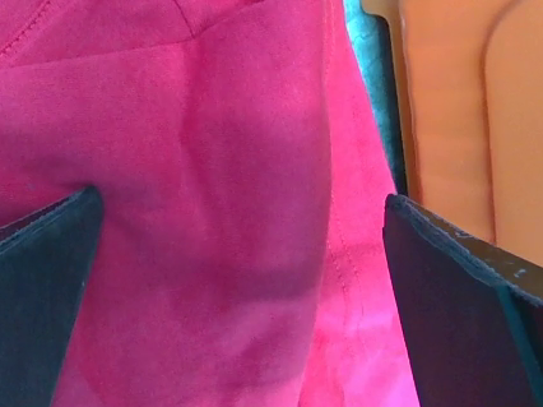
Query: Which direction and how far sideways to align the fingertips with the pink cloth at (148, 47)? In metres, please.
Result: 0.026 metres to the left
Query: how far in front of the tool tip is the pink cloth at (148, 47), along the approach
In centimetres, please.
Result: 3.1 centimetres
